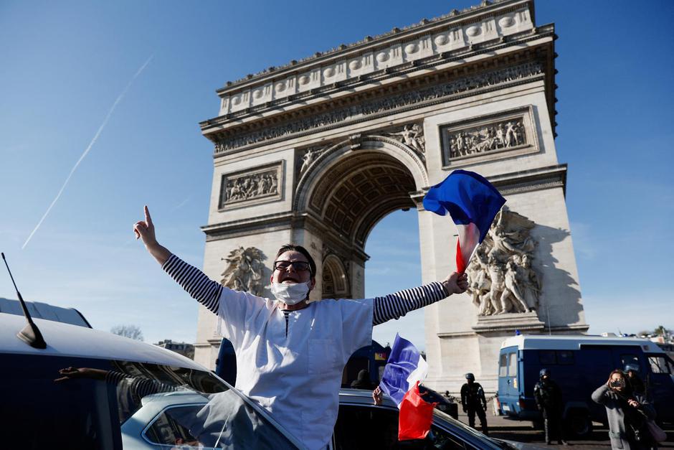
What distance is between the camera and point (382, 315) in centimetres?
177

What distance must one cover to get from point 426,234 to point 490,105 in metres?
5.34

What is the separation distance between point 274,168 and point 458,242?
16.6m

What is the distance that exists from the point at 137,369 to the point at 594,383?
10.2m

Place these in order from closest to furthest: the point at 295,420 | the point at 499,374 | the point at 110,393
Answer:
1. the point at 110,393
2. the point at 295,420
3. the point at 499,374

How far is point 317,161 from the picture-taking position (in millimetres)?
17297

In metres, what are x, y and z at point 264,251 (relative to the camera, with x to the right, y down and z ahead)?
(-2.95, 1.09, 16.59)

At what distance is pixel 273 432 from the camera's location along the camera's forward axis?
1.38 m

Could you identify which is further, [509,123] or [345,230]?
[345,230]

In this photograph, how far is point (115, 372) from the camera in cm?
110

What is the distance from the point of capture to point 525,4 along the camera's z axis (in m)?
15.8

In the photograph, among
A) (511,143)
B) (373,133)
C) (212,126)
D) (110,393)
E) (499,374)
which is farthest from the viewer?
(212,126)

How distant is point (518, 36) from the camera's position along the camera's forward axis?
14.9 meters

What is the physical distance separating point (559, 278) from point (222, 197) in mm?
14012

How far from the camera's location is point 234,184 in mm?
18812

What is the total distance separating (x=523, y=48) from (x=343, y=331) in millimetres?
15819

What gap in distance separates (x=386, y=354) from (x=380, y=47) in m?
13.7

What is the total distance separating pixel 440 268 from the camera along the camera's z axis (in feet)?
44.0

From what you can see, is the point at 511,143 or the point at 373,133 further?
the point at 373,133

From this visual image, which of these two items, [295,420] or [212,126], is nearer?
[295,420]

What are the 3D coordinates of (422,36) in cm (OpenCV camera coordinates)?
(364, -798, 1720)

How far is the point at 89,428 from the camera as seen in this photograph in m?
0.97

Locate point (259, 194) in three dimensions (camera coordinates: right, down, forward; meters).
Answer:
(-3.42, -1.33, 17.95)
